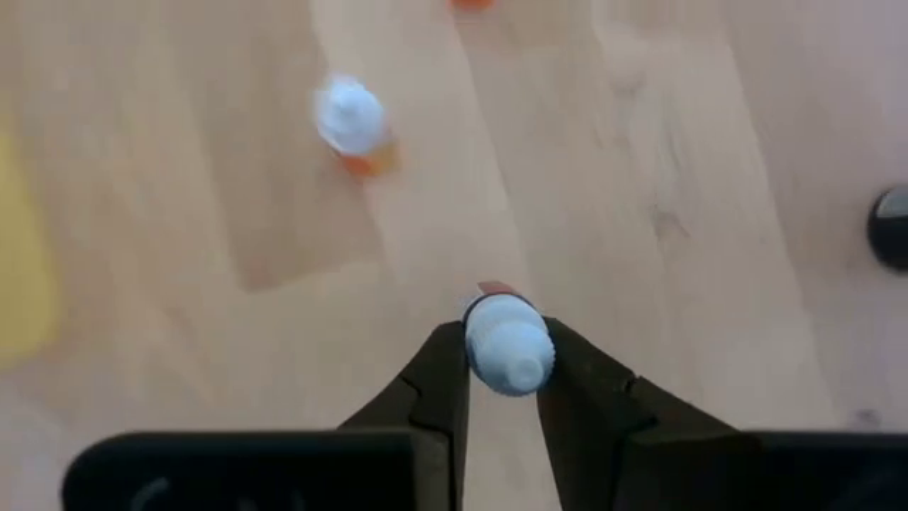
width across the white cap seen at (348, 107)	19 millimeters
